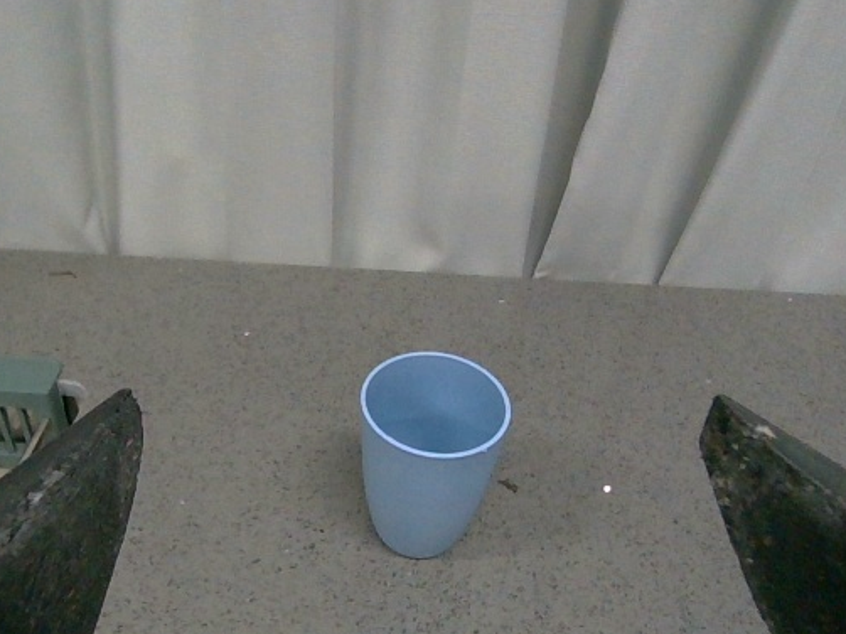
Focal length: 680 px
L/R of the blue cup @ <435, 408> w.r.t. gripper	right
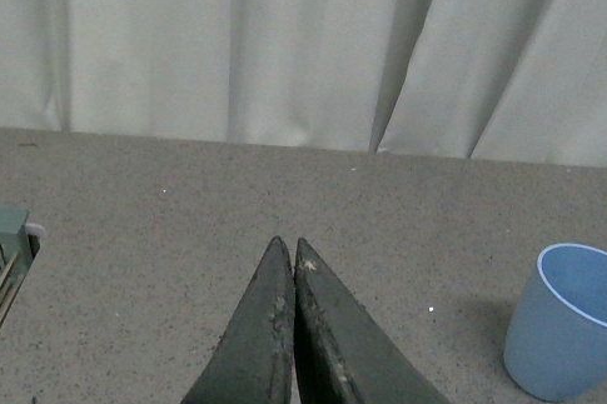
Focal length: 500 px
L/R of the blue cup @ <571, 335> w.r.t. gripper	right
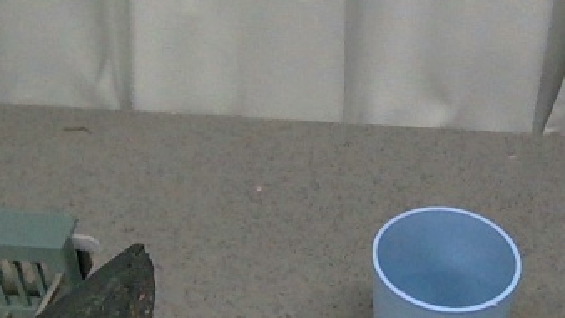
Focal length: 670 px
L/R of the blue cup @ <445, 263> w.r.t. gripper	right
